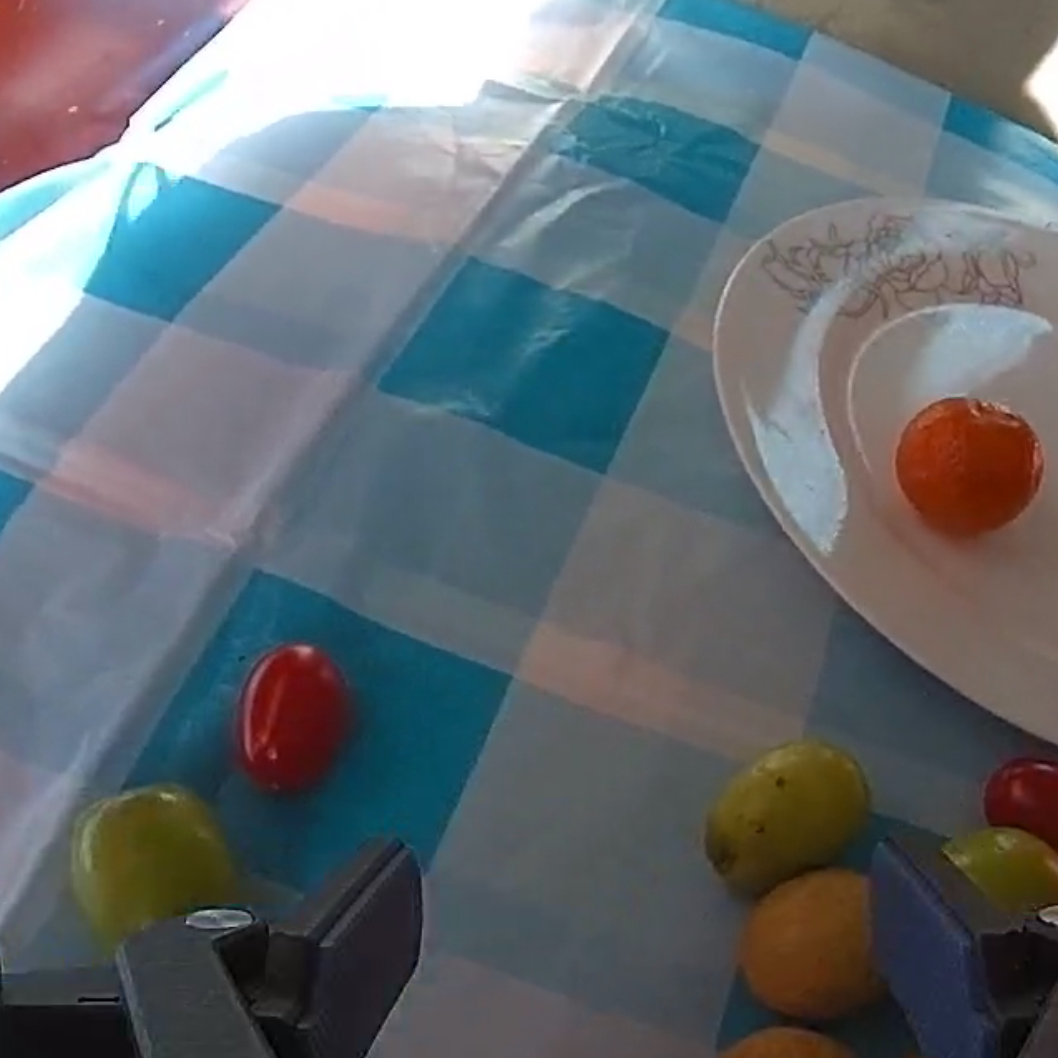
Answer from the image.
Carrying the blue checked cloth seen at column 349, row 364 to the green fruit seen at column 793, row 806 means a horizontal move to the right in the frame.
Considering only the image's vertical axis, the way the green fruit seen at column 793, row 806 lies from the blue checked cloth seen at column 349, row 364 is down.
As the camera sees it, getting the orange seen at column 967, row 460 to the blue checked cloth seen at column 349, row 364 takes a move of 14.0 centimetres left, 2.3 centimetres up and 0.6 centimetres forward.
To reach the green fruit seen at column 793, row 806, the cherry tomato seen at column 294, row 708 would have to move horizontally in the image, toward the right.
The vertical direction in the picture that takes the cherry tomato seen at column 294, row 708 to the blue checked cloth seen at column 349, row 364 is up.
